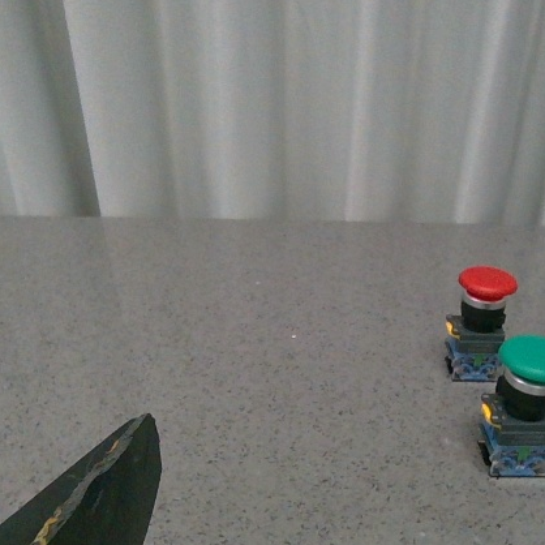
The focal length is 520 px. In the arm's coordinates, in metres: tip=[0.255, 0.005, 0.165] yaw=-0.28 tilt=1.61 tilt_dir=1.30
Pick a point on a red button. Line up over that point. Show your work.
Red button: at (485, 283)
Where the gripper would land: below the image
Offset right in the image ≈ 0.105 m
Offset up in the image ≈ 0.228 m
Image right, in the arm's axes = (cos(yaw), sin(yaw)) = (cos(-0.28), sin(-0.28)) = (0.961, -0.276)
Image up, in the arm's axes = (-sin(yaw), cos(yaw)) = (0.276, 0.961)
Move = offset right × image right + offset up × image up = 0.105 × (0.961, -0.276) + 0.228 × (0.276, 0.961) = (0.164, 0.190) m
Goal = tip + move = (0.255, 0.005) + (0.164, 0.190) = (0.419, 0.195) m
Length of the move = √(0.164² + 0.190²) = 0.251 m
Already lined up (within 0.02 m)? 0.251 ≥ 0.02, so no
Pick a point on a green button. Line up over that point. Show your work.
Green button: at (537, 359)
Where the gripper would land: below the image
Offset right in the image ≈ 0.105 m
Offset up in the image ≈ 0.141 m
Image right, in the arm's axes = (cos(yaw), sin(yaw)) = (cos(-0.28), sin(-0.28)) = (0.961, -0.276)
Image up, in the arm's axes = (-sin(yaw), cos(yaw)) = (0.276, 0.961)
Move = offset right × image right + offset up × image up = 0.105 × (0.961, -0.276) + 0.141 × (0.276, 0.961) = (0.140, 0.107) m
Goal = tip + move = (0.255, 0.005) + (0.140, 0.107) = (0.395, 0.112) m
Length of the move = √(0.140² + 0.107²) = 0.176 m
Already lined up (within 0.02 m)? 0.176 ≥ 0.02, so no
